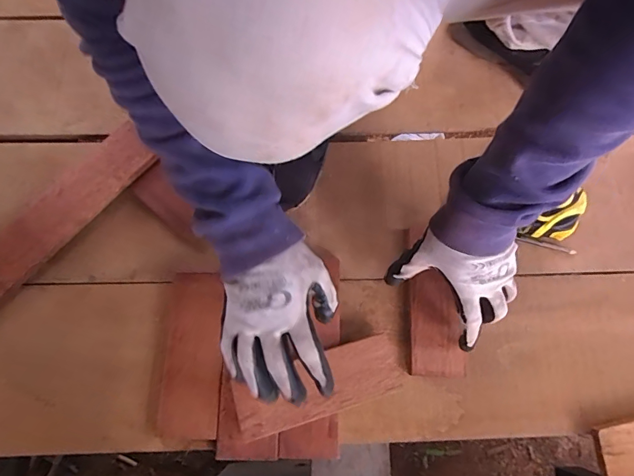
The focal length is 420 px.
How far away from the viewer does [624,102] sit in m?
0.28

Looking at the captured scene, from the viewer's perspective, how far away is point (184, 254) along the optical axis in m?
0.52

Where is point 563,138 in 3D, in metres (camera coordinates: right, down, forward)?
(0.182, -0.073, 0.308)

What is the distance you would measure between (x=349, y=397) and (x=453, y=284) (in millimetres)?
165

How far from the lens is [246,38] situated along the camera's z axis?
0.15 metres

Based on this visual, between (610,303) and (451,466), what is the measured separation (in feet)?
2.76

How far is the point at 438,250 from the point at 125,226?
0.37 m

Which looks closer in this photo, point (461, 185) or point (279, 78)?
point (279, 78)

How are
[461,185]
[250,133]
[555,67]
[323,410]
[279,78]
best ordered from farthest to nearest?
[323,410]
[461,185]
[555,67]
[250,133]
[279,78]

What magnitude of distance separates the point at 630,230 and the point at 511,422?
0.956 feet

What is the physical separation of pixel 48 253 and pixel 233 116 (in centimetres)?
43.4

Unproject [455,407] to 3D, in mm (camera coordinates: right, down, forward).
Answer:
(157, 192, 473)

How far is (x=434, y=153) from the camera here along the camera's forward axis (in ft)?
1.86

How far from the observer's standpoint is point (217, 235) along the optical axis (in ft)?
1.24

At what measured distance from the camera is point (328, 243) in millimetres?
520

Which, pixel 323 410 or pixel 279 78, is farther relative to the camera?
pixel 323 410

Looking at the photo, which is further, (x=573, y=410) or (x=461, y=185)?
(x=573, y=410)

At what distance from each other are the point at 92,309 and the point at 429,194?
441 mm

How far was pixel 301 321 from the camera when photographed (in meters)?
0.37

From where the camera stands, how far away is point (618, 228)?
53.7cm

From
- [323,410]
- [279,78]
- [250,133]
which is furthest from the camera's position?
[323,410]

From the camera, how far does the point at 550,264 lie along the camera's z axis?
0.52m

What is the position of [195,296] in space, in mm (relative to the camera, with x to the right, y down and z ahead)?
(-143, 69, 492)
